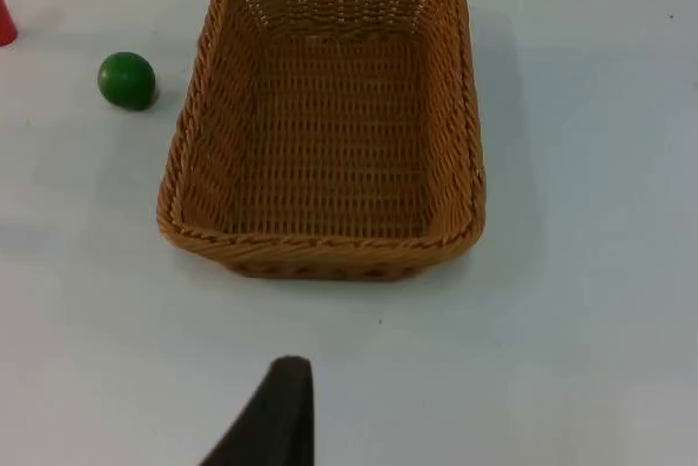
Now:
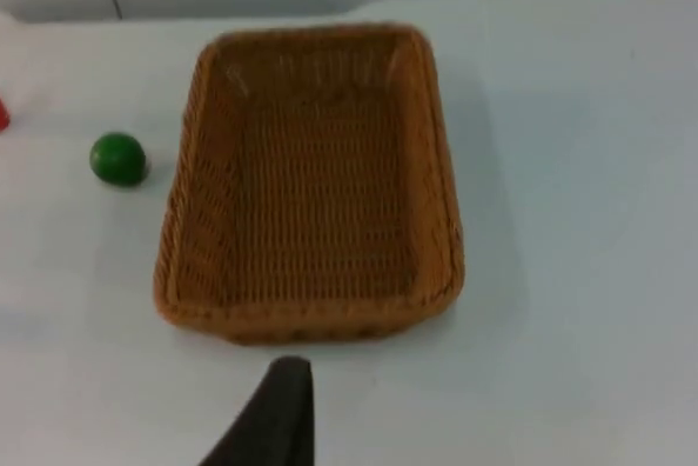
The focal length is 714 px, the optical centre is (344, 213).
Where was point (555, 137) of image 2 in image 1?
[584, 93]
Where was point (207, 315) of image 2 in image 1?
[212, 240]
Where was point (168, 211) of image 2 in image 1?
[177, 133]
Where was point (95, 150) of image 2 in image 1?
[103, 68]
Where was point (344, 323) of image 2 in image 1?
[356, 258]
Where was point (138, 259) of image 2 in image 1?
[141, 183]
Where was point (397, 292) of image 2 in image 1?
[410, 236]
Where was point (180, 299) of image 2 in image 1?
[184, 221]
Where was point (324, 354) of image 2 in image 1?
[331, 292]
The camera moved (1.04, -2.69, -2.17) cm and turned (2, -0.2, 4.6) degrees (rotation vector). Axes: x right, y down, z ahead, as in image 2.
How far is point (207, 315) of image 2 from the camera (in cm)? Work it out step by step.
Match in image 1: (212, 240)
Lens distortion: small
With the camera's turn undone = (212, 240) rotated by (-2, 0.2, -4.6) degrees = (218, 275)
Disparity in y = 275 - 315 = -40 px
Pixels from centre = 275 - 213 = 62 px
Depth = (focal length * move down - pixels from centre * move ahead) / disparity = (714 * (-2.69) - 62 * (-2.17)) / (-40) = (-1920.66 - (-134.54)) / (-40) = -1786.12 / (-40) = 44.7 cm
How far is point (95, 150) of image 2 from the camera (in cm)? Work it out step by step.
Match in image 1: (103, 68)
Lens distortion: small
With the camera's turn undone = (103, 68) rotated by (-2, 0.2, -4.6) degrees = (97, 113)
Disparity in y = 113 - 150 = -37 px
Pixels from centre = 113 - 213 = -100 px
Depth = (focal length * move down - pixels from centre * move ahead) / disparity = (714 * (-2.69) - (-100) * (-2.17)) / (-37) = (-1920.66 - 217) / (-37) = -2137.66 / (-37) = 57.8 cm
